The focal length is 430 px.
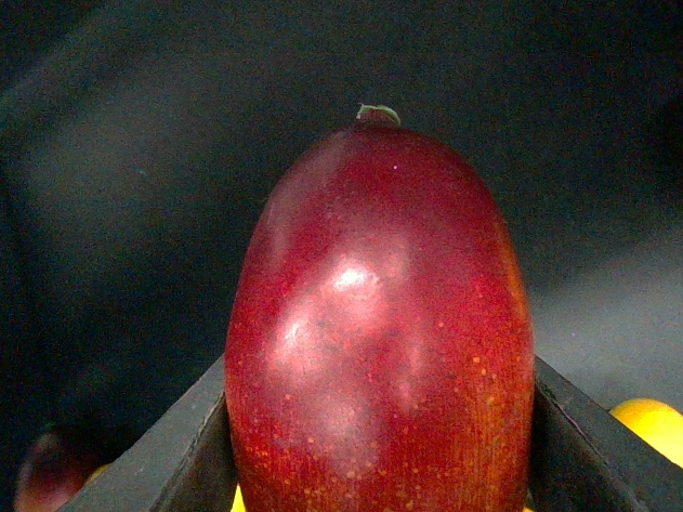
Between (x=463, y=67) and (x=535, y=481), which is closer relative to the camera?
(x=535, y=481)

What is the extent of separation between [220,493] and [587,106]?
307 millimetres

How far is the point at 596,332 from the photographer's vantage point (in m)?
0.248

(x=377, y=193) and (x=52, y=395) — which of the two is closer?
(x=377, y=193)

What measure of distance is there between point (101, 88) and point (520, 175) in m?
0.434

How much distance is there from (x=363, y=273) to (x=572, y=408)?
1.76 inches

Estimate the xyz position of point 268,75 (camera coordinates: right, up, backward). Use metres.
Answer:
(-0.064, 0.160, -0.382)

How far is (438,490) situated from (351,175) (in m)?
0.051

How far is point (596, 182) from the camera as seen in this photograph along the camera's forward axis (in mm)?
267

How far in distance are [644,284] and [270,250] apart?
0.254 meters

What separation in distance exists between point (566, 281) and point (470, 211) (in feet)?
0.724

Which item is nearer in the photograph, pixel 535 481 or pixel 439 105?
pixel 535 481

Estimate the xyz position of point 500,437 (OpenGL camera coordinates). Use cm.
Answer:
(2.6, -2.9, -6.8)

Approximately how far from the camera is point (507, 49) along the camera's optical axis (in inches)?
12.03

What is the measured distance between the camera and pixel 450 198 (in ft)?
0.239

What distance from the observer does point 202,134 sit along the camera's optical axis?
39.7 centimetres

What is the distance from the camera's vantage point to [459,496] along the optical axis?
6.5cm

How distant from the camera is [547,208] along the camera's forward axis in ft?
0.901

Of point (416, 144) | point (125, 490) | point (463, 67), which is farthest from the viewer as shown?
point (463, 67)

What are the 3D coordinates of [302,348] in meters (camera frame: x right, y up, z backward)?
(-0.006, -0.014, -0.066)

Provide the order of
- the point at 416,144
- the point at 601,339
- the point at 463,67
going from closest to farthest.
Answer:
the point at 416,144
the point at 601,339
the point at 463,67

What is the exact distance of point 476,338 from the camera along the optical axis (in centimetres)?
6.6

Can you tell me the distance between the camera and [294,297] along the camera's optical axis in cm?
6.8
